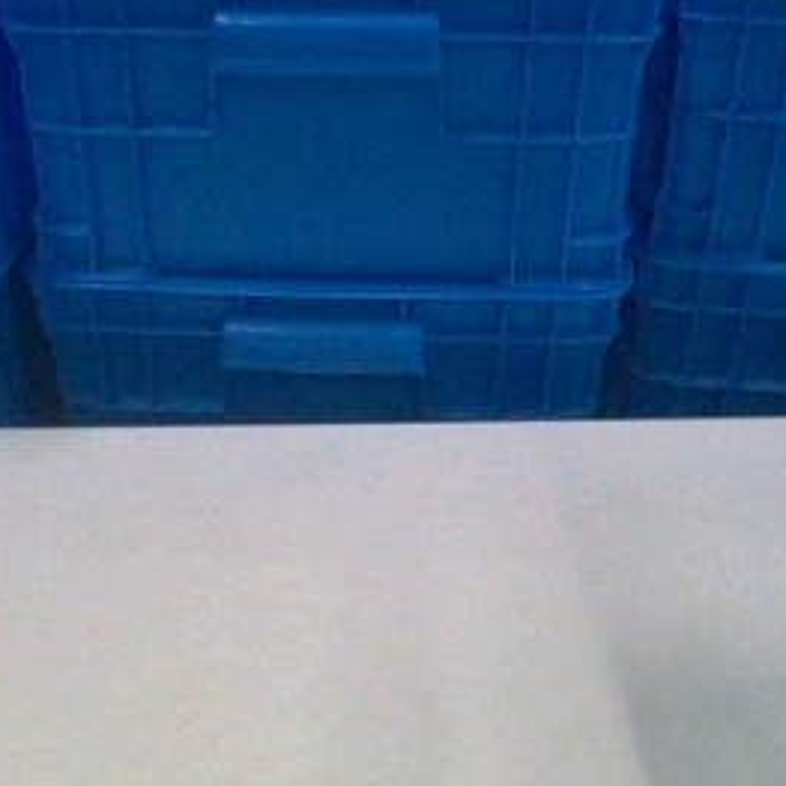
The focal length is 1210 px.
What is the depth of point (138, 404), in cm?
65.7
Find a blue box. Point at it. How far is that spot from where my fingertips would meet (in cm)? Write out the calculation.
Where the fingertips would meet: at (477, 658), depth: about 10.0 cm
Blue box: at (393, 115), depth: about 57.1 cm
Forward = object depth - fingertip depth = 57.1 - 10.0 = 47.1 cm
Right of the fingertips: about 0.1 cm
Down from the fingertips: about -15.1 cm
Total distance = sqrt(forward^2 + right^2 + down^2) = sqrt(47.1^2 + 0.1^2 + (-15.1)^2) = 49.5 cm
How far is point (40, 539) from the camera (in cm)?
51.7
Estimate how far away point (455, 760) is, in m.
0.413
